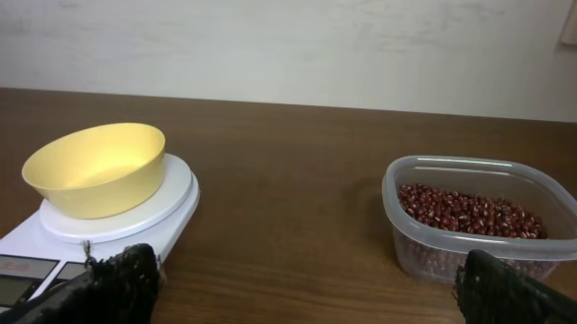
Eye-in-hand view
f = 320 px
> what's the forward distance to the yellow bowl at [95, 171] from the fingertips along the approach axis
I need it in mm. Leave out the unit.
233
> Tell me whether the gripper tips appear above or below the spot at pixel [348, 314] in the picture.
above
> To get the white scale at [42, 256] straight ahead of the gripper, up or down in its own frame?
down
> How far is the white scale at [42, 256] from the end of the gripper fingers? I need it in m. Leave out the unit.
0.303
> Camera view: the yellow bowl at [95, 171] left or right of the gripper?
left
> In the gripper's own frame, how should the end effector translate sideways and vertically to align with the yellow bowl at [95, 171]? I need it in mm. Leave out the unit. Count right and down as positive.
(-242, 100)
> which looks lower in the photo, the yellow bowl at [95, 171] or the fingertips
the fingertips
